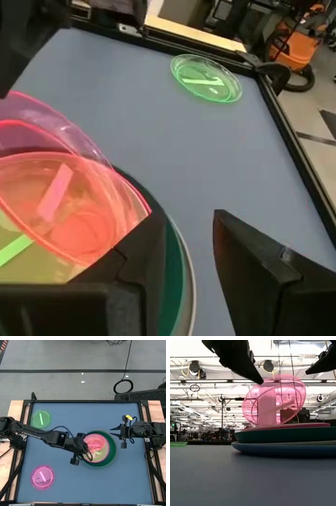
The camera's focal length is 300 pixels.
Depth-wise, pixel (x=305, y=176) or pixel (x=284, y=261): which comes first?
pixel (x=284, y=261)
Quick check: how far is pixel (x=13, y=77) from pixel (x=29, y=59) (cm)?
approximately 2.0 cm
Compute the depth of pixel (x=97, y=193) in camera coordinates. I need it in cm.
approximately 30.1 cm
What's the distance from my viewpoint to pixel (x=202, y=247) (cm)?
approximately 35.1 cm
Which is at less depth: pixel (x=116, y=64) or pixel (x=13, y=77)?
pixel (x=13, y=77)
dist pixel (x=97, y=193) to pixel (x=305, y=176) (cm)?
approximately 35.2 cm
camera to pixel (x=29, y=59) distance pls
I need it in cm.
approximately 22.1 cm
